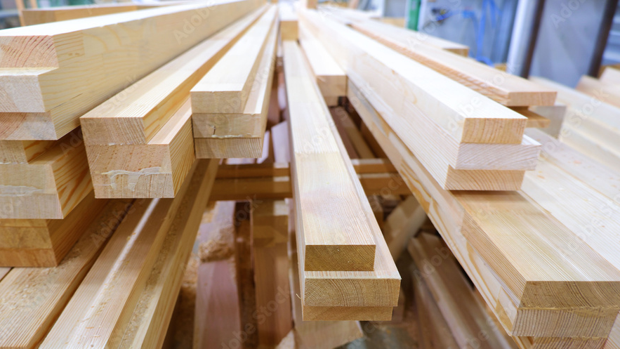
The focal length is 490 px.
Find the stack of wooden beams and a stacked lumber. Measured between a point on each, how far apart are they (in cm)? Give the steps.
Stack of wooden beams: pixel (333, 224), depth ≈ 54.1 cm
Stacked lumber: pixel (510, 257), depth ≈ 50.3 cm
Offset in the image plane ≈ 18.1 cm
Depth offset = 54.1 − 50.3 = 3.8 cm
Straight-line distance = √(offset in the image plane² + depth offset²) = √(18.1² + 3.8²) = 18.5 cm
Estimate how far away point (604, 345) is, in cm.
51.1
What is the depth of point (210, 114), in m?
0.660
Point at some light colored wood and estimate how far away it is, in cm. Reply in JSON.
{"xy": [444, 217], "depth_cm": 66.0}
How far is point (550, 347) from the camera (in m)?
0.523
